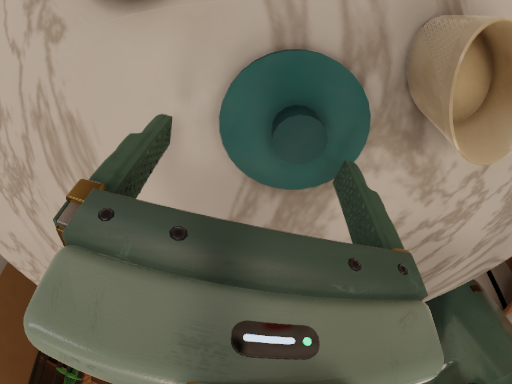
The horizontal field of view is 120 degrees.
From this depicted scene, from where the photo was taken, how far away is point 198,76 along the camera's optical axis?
15.2 centimetres

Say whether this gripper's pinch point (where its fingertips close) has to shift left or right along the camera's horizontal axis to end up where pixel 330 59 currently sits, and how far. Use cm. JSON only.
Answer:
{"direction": "right", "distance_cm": 4.5}

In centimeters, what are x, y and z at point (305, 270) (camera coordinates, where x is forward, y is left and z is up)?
(6.1, -1.3, -2.0)

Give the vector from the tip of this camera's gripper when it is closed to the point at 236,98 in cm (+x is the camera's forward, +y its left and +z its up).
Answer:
(0.3, 1.4, 3.6)

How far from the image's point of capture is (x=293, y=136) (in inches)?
5.90

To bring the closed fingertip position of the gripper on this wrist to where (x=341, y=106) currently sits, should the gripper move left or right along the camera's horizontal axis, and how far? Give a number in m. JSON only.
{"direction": "right", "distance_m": 0.057}

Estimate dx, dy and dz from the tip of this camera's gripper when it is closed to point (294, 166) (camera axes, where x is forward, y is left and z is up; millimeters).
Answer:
(36, -28, -7)

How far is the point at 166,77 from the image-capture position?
0.499 ft

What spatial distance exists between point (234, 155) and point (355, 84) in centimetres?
10.1

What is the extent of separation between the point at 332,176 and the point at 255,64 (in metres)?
0.105

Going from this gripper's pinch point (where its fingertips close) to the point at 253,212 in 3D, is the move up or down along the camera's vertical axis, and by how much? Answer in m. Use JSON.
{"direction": "down", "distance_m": 0.046}

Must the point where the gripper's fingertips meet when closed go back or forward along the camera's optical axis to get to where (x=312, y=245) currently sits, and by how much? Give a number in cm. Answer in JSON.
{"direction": "back", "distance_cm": 8.2}

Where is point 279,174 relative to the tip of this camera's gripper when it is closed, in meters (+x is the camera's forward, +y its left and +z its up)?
(0.041, -0.017, -0.012)

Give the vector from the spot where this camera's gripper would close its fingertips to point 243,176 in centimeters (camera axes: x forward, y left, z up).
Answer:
(5.5, 1.2, -1.3)

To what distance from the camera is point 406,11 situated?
112 mm

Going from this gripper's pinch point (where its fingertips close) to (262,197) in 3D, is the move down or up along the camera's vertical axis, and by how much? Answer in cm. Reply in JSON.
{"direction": "down", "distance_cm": 3.1}

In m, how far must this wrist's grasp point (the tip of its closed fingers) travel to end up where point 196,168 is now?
0.073

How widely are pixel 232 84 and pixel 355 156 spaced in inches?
4.17

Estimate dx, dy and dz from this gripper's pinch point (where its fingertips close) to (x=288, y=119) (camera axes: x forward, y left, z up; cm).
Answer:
(-0.8, -1.8, 1.8)

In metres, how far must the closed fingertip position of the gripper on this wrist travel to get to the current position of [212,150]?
0.054
